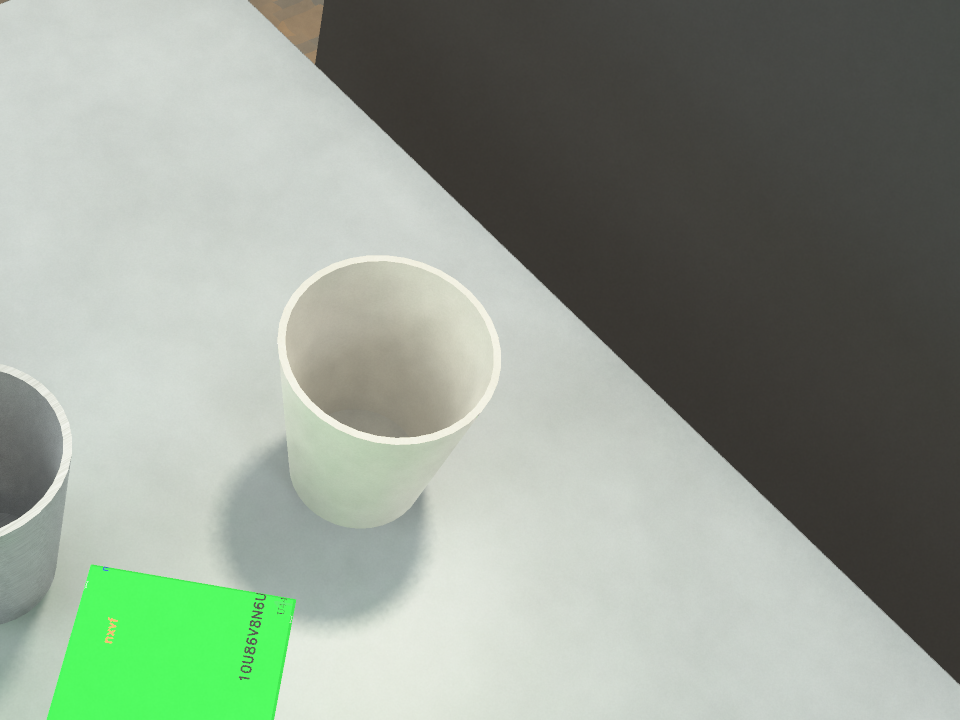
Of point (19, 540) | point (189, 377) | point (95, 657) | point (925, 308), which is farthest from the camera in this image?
point (925, 308)

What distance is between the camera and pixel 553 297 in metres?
0.669

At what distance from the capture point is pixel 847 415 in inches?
30.09

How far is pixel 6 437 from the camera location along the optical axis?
49.8cm

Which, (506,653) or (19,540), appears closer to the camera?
(19,540)

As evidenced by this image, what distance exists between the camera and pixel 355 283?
0.536 m

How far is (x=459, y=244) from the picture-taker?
67.5cm

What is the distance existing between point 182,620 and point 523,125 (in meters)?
0.543

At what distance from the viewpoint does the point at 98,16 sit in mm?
708

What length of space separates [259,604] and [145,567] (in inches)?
7.55

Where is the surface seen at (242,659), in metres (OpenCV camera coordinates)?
(-0.066, 0.084, 0.361)

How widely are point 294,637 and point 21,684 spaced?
0.109m

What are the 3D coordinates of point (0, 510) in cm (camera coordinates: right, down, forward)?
(-20.0, 6.3, 53.9)

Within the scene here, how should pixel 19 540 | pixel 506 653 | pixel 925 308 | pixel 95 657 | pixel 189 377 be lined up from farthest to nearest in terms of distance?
pixel 925 308 → pixel 189 377 → pixel 506 653 → pixel 19 540 → pixel 95 657

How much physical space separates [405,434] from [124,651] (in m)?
0.259

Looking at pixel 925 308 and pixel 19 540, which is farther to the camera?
pixel 925 308

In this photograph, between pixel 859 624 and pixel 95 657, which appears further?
pixel 859 624

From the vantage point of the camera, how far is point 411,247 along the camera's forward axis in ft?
2.188

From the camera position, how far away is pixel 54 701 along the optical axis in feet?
1.128

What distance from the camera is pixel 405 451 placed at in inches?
19.39

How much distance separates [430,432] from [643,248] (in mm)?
289

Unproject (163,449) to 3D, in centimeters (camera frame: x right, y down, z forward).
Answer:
(-14.1, 4.0, 57.6)

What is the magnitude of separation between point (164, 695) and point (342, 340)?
0.769 ft
